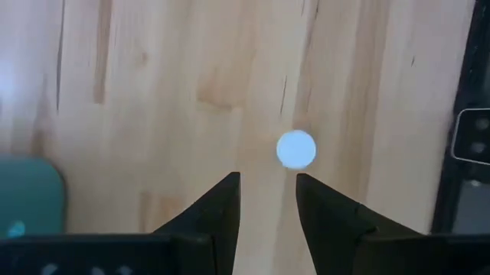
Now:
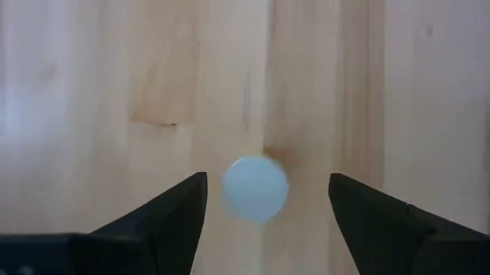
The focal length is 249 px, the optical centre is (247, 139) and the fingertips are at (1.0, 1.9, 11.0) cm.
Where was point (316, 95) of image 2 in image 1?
[332, 96]
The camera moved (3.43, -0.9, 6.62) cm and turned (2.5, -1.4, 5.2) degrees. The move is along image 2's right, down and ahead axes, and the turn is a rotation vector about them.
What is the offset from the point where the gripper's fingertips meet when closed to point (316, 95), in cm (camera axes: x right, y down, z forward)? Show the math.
Same point in image 1: (332, 96)
Lens distortion: small
Without the rotation = (332, 96) rotated by (-2.5, 1.4, -5.2) degrees = (334, 99)
Parallax in x = 334 - 316 = 18 px
Pixels from centre = 334 - 247 = 87 px
Depth = (focal length × move right - pixels from centre × move ahead) / parallax = (249 × 3.43 - 87 × 6.62) / 18 = (854.07 - 575.94) / 18 = 278.13 / 18 = 15.5 cm
Right of the camera = (x - centre x) × depth / focal length = (316 - 247) × 15.5 / 249 = 4.3 cm
Down from the camera = (y - centre y) × depth / focal length = (95 - 139) × 15.5 / 249 = -2.7 cm
Offset = (right, down, depth) - fingertips = (4.3, -2.7, 15.5) - (1.0, 1.9, 11.0) = (3.3, -4.6, 4.5) cm
Between the fingers? no
